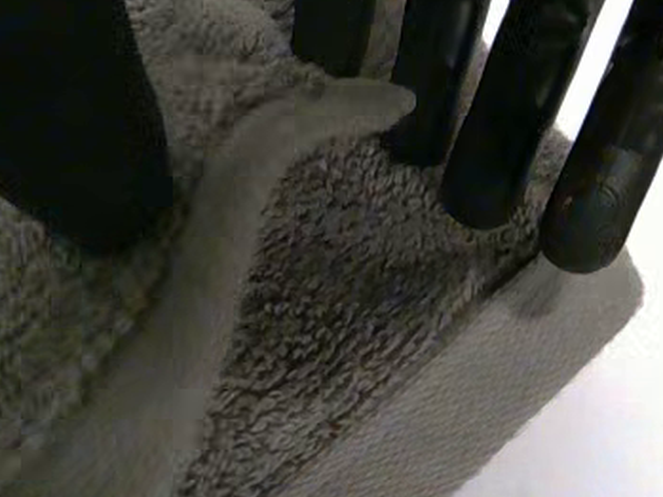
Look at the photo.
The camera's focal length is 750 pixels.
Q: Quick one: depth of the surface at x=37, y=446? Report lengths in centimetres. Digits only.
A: 10.4
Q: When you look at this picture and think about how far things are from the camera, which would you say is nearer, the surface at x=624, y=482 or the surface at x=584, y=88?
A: surface at x=624, y=482
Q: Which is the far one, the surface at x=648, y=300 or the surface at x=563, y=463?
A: surface at x=648, y=300
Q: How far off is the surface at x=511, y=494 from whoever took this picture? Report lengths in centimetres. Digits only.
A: 14.6
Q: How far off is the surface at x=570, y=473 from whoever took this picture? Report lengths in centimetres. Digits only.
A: 15.5
